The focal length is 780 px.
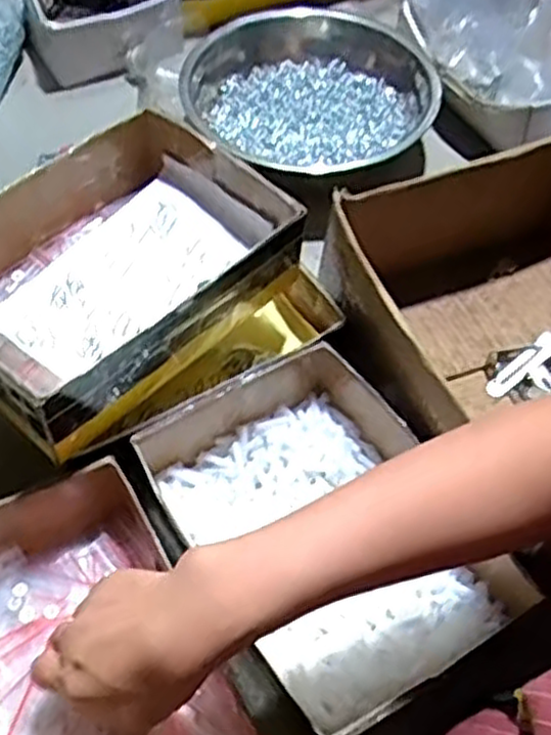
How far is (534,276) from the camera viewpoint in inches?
29.07

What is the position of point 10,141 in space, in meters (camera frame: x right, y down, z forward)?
(-0.280, -0.235, 0.840)

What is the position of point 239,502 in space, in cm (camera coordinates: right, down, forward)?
(-2.7, 10.2, 58.2)

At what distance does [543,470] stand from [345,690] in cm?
20.3

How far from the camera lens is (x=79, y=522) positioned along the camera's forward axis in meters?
0.543

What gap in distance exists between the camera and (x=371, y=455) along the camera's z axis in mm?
603

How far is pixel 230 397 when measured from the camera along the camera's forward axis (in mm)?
580

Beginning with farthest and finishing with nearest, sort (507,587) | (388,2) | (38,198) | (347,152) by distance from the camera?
(388,2) > (347,152) > (38,198) > (507,587)

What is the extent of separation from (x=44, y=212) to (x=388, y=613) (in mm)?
400

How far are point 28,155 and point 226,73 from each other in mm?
220

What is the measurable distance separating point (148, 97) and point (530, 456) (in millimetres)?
643

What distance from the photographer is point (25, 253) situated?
0.615m

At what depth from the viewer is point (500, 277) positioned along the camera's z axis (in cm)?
74.2

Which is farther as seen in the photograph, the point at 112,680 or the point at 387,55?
the point at 387,55

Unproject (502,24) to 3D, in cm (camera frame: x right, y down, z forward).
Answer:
(22.7, -34.2, 85.4)

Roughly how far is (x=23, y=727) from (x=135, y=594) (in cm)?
14.9

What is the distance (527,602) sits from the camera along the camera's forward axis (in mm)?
500

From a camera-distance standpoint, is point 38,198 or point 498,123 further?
point 498,123

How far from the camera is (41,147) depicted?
0.830 m

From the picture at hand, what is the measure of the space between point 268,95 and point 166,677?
0.655 metres

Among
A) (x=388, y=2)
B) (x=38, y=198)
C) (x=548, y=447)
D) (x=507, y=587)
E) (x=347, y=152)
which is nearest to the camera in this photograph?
(x=548, y=447)

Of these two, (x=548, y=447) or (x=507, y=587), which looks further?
(x=507, y=587)

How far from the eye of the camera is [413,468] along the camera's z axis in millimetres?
399
